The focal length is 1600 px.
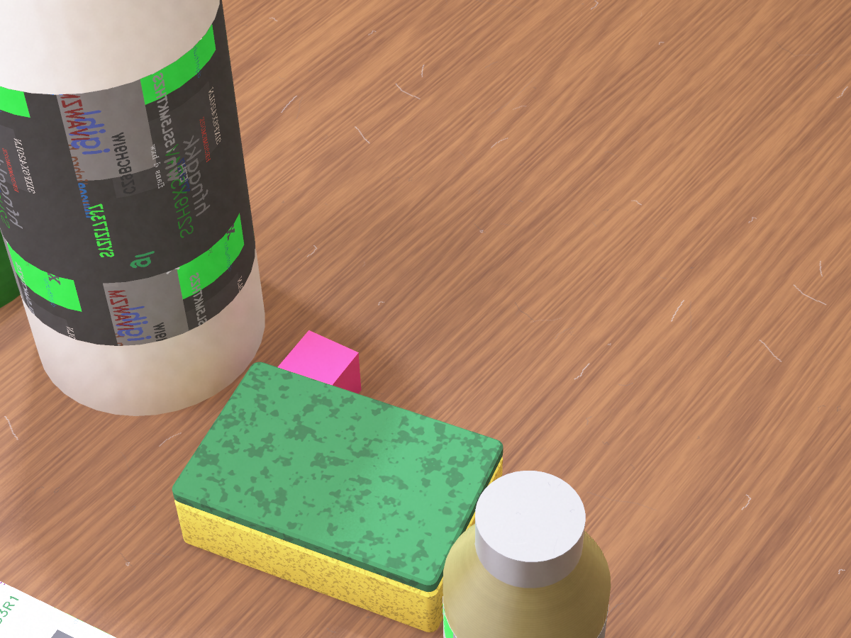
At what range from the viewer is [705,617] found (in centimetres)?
53.2

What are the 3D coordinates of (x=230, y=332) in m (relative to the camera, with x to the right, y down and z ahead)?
(-0.071, 0.005, 0.585)

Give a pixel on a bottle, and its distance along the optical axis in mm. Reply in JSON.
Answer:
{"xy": [526, 566], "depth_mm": 427}

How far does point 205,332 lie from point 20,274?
67 mm

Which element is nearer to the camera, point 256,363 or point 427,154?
point 256,363

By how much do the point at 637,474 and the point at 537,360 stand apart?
6.3cm

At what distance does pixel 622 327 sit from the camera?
0.617 m

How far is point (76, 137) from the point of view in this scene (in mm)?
489

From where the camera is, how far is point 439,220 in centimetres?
65.8

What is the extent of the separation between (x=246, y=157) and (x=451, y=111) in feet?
0.303

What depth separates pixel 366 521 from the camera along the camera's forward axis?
1.710 feet

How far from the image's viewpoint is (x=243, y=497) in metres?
0.528

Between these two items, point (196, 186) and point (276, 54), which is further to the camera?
point (276, 54)

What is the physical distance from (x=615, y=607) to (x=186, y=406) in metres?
0.176

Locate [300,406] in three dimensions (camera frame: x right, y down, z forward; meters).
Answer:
(-0.043, 0.030, 0.553)

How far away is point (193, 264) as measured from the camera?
1.792 feet

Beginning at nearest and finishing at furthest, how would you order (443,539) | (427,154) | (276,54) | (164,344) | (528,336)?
(443,539), (164,344), (528,336), (427,154), (276,54)

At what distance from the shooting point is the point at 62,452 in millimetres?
582
